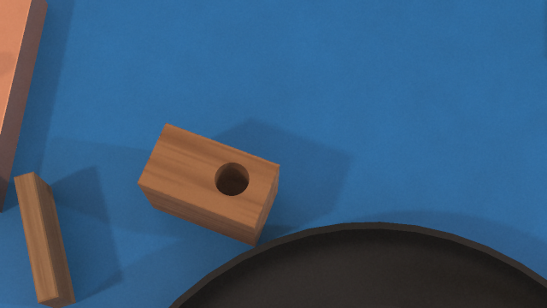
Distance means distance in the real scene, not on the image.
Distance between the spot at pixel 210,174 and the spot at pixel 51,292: 9.4 centimeters
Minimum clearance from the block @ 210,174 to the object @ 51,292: 5.1 centimeters
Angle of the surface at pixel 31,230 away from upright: 90°
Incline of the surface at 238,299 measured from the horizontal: 44°
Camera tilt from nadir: 19°
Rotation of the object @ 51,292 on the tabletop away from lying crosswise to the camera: 72°
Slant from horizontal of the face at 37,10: 90°
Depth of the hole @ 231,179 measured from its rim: 2.8 centimeters
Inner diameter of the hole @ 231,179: 1.7 centimeters
